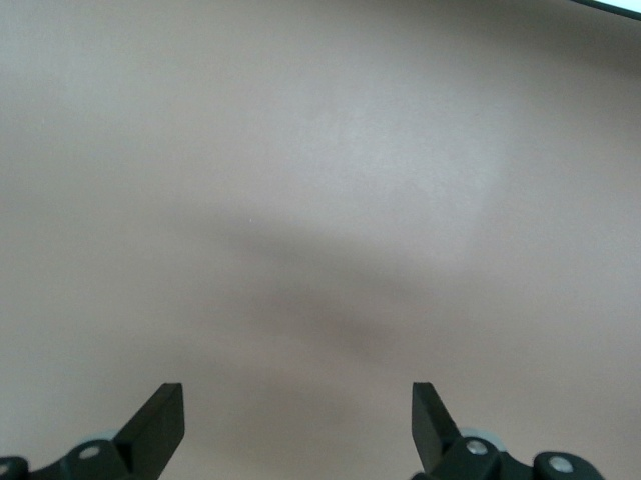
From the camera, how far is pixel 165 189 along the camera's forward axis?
48.8 cm

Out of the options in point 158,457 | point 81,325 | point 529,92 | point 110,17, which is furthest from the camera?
point 81,325

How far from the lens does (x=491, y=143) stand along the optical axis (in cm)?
44.7

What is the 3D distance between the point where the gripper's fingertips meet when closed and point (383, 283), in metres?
0.326

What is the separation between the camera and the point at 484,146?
1.472 ft

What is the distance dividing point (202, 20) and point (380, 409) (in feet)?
1.735

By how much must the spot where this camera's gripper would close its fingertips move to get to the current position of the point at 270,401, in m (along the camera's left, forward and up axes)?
(0.059, 0.348, -0.146)

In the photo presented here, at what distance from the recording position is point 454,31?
0.437 meters

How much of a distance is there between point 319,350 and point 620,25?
50.5cm

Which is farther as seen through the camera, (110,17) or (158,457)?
(110,17)

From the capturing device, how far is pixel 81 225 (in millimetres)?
504

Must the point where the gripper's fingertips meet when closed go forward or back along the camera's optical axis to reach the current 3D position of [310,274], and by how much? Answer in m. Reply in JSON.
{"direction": "forward", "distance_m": 0.322}

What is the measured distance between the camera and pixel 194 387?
519 mm

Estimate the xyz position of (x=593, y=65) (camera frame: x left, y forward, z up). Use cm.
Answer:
(-30.0, 42.7, 19.9)

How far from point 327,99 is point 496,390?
0.414 metres

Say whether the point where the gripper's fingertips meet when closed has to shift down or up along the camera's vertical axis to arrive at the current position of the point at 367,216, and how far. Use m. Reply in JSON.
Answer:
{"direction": "up", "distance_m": 0.096}

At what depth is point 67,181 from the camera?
49.8 centimetres

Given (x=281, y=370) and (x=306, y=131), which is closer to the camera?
(x=306, y=131)

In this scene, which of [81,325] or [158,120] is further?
[81,325]

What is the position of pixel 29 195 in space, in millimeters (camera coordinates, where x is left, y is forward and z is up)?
(387, 506, 64)

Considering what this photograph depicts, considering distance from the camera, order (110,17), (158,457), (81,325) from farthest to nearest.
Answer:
(81,325) > (110,17) > (158,457)

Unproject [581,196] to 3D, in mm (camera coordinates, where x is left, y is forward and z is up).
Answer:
(-299, 446, 56)

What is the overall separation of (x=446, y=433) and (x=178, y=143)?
0.461 m

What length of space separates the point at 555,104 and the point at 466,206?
0.490 feet

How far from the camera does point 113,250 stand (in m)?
0.505

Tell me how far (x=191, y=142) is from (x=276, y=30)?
0.549 feet

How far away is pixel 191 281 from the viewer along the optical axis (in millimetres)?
501
